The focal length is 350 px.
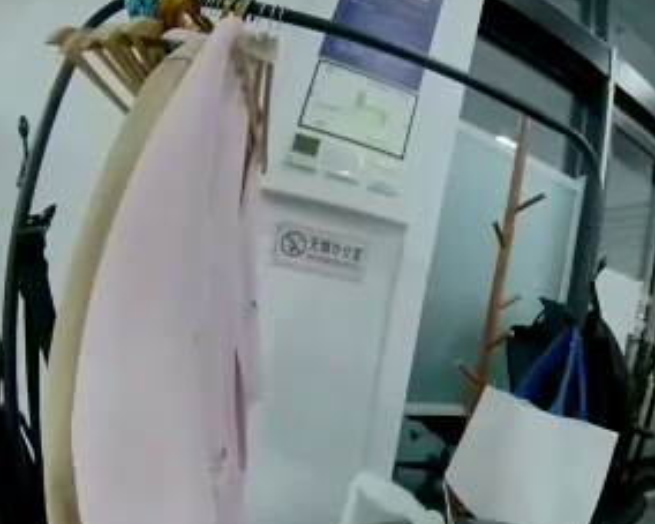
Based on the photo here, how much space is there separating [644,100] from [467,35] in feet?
4.789

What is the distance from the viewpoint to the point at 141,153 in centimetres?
30.2

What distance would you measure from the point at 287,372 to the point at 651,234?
225.2 cm

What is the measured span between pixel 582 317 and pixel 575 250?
1135mm

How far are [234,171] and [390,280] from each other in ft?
2.092

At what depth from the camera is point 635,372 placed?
151.2cm

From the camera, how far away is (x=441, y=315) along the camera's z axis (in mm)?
1372

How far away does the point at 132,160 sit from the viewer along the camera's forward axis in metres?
0.303

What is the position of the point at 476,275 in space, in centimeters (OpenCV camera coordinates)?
(62.7, 4.2, 140.9)

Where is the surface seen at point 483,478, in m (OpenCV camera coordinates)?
(0.310, 0.454, 0.584)

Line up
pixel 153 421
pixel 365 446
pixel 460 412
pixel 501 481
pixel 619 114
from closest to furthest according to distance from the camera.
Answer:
1. pixel 153 421
2. pixel 501 481
3. pixel 365 446
4. pixel 460 412
5. pixel 619 114

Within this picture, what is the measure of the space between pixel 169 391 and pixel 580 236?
1.819 m

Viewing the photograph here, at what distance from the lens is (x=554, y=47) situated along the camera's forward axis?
147.3 centimetres

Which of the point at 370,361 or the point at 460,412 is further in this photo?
the point at 460,412

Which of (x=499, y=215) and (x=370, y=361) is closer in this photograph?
(x=370, y=361)

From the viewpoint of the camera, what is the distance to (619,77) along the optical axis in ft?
4.850

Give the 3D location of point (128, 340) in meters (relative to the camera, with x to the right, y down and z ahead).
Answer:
(-0.161, 0.055, 0.274)

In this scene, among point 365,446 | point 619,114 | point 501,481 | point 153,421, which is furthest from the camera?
point 619,114

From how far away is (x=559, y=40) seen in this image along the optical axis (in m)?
1.429

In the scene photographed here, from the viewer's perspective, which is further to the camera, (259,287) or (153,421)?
(259,287)

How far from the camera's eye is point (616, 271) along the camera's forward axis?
1534 millimetres

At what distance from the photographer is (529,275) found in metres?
1.453

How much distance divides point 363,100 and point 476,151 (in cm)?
70.3
